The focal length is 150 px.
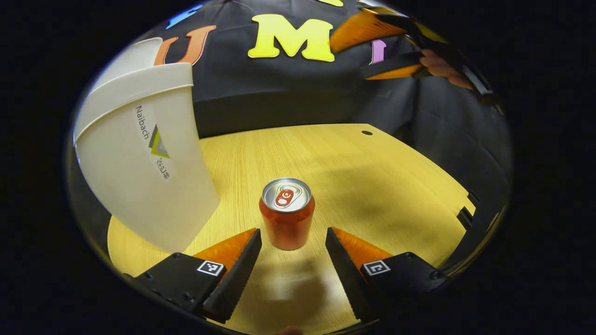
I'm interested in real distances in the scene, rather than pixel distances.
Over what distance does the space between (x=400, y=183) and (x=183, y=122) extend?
0.437m

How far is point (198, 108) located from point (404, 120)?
0.955 m

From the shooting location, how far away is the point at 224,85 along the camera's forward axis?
39.0cm

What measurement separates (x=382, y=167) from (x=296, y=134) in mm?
323

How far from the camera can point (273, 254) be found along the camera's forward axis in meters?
0.176

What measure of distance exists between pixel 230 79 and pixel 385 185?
590 millimetres

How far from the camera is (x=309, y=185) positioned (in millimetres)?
306

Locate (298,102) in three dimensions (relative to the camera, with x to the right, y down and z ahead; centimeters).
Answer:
(0.8, -29.9, 52.6)

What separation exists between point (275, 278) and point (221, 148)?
1.437 feet

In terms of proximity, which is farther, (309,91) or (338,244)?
(309,91)

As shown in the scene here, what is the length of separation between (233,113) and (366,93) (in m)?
0.603

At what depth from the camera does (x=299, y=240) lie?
168 millimetres

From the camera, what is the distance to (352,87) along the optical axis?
21.10 inches

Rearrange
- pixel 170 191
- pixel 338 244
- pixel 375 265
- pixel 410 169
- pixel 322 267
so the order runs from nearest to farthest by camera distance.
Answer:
pixel 375 265
pixel 338 244
pixel 170 191
pixel 322 267
pixel 410 169

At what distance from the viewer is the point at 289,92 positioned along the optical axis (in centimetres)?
48.7

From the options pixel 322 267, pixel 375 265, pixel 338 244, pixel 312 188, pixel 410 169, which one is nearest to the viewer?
pixel 375 265

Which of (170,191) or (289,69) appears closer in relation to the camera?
(170,191)

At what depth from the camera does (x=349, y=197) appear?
0.906 ft

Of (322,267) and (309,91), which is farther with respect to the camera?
(309,91)

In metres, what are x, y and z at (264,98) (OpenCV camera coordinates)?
(-0.114, -0.294, 0.473)

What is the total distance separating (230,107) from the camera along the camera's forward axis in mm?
456

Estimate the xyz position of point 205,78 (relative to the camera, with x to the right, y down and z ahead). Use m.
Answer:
(-0.316, -0.359, 0.349)

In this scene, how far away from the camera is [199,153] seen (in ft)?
0.599
